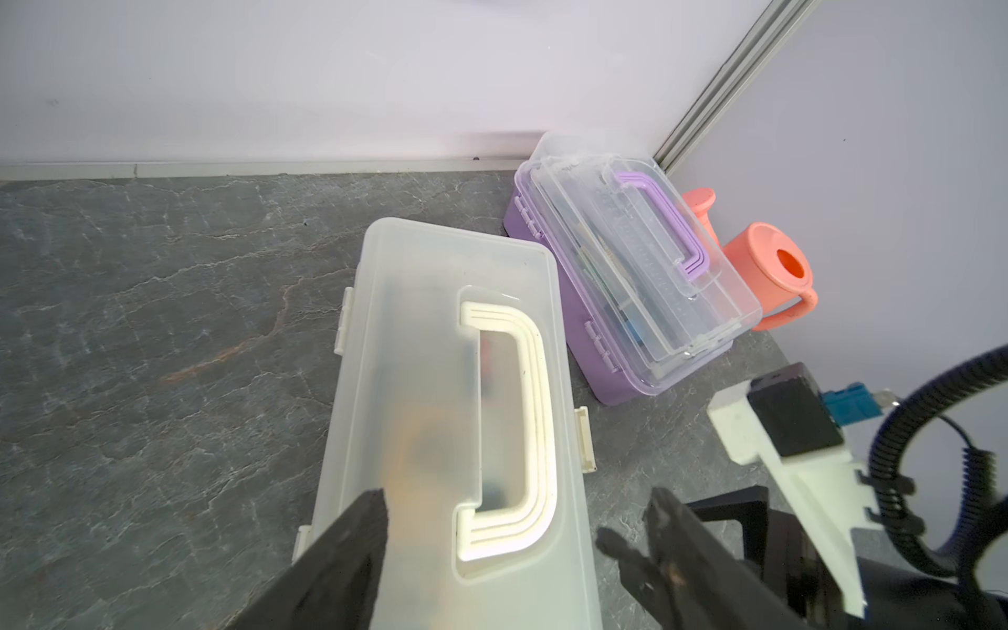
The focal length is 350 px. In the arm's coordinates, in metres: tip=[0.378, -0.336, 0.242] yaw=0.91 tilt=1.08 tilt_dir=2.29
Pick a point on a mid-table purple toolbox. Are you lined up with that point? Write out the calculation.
Mid-table purple toolbox: pixel (659, 303)
Going straight down, the gripper lands at: (438, 530)
Offset right in the picture ≈ 0.183 m
Offset up in the picture ≈ 0.170 m
Picture right, in the arm's axes = (cos(yaw), sin(yaw)) = (cos(0.91), sin(0.91)) = (0.614, 0.790)
Picture up, in the arm's axes = (-sin(yaw), cos(yaw)) = (-0.790, 0.614)
Move = offset right × picture right + offset up × picture up = 0.183 × (0.614, 0.790) + 0.170 × (-0.790, 0.614) = (-0.022, 0.249) m
New position = tip + move = (0.378, -0.336) + (-0.022, 0.249) = (0.356, -0.087) m
Distance to move = √((-0.022)² + 0.249²) = 0.250 m
Lined up (within 0.02 m)? 0.250 ≥ 0.02, so no
